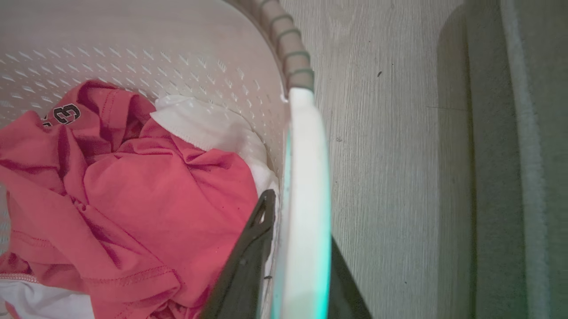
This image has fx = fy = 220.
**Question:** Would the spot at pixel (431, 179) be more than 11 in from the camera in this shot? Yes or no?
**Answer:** no

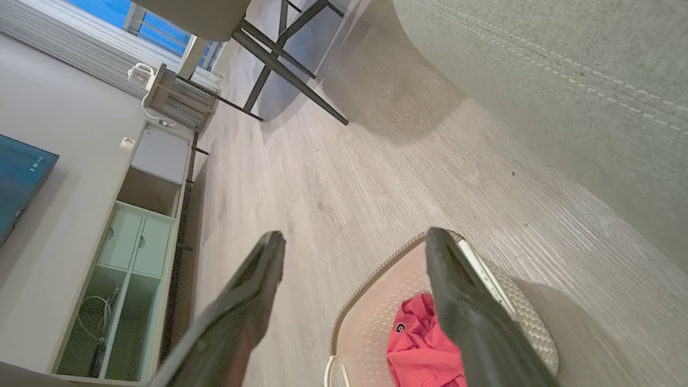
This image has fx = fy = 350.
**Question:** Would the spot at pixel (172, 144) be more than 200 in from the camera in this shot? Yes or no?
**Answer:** no

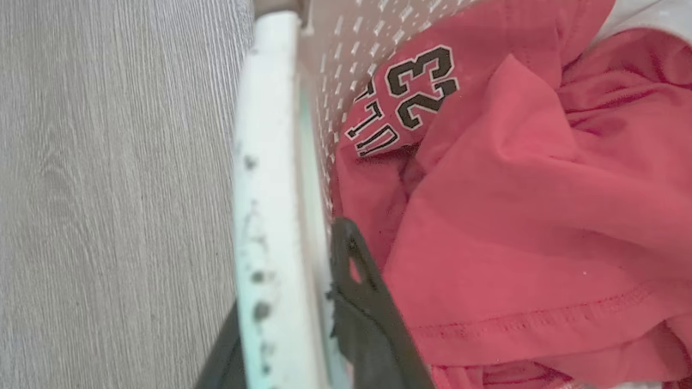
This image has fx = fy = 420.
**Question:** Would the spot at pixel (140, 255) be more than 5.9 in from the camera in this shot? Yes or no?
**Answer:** yes

